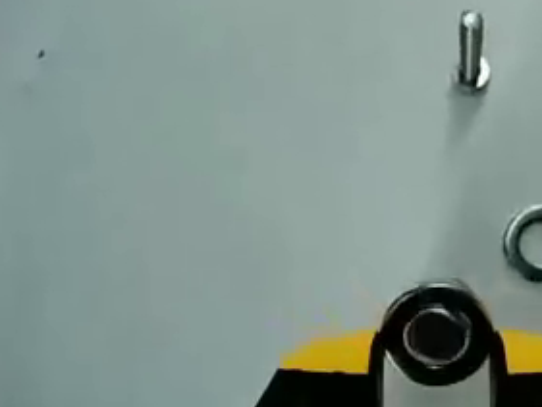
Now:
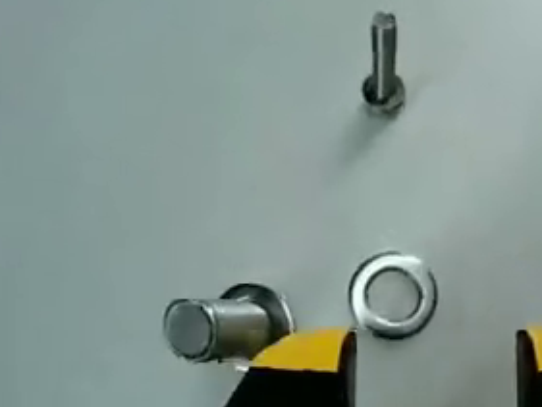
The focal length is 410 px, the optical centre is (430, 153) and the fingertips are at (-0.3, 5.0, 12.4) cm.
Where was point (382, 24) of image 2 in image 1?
[471, 23]
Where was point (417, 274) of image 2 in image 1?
out of view
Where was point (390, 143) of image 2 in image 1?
[491, 115]
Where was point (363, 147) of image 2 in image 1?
[468, 124]
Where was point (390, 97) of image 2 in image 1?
[478, 75]
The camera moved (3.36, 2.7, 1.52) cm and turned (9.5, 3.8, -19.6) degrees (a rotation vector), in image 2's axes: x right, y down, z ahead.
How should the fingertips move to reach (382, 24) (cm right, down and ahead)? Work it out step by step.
In image 1: (471, 23)
Lens distortion: small
With the camera's turn undone = (471, 23) rotated by (-9.5, -3.8, 19.6) degrees = (471, 110)
Disparity in x = 471 - 382 = 89 px
Pixels from centre = 471 - 430 = 41 px
Depth = (focal length * move right - pixels from centre * move ahead) / disparity = (410 * 3.36 - 41 * 1.52) / 89 = (1377.6 - 62.32) / 89 = 1315.28 / 89 = 14.8 cm
Right of the camera ≈ -1.8 cm
Down from the camera ≈ -4.9 cm
Offset = (right, down, depth) - fingertips = (-1.8, -4.9, 14.8) - (-0.3, 5.0, 12.4) = (-1.5, -9.9, 2.4) cm
Would closing now pinch that exact spot? no
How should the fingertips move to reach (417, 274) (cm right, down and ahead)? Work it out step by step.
In image 1: out of view, so can't triangulate
Depth ≈ 16.6 cm
Right of the camera ≈ -0.6 cm
Down from the camera ≈ 5.1 cm
Offset = (right, down, depth) - fingertips = (-0.6, 5.1, 16.6) - (-0.3, 5.0, 12.4) = (-0.3, 0.1, 4.2) cm
Would closing now pinch that exact spot? no
